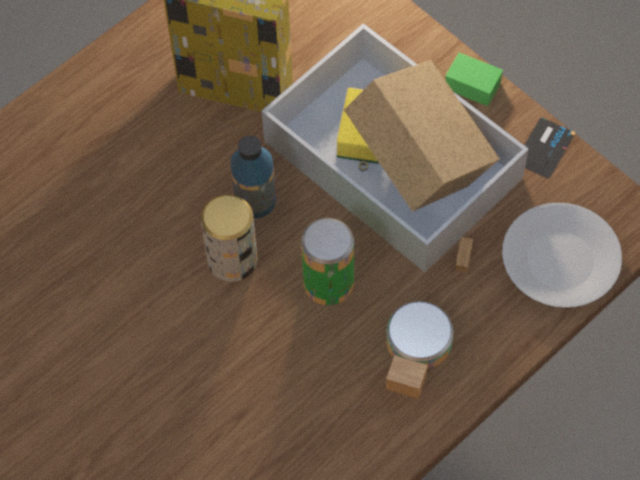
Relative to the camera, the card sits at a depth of seven feet.
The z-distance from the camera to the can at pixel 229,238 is seven feet.
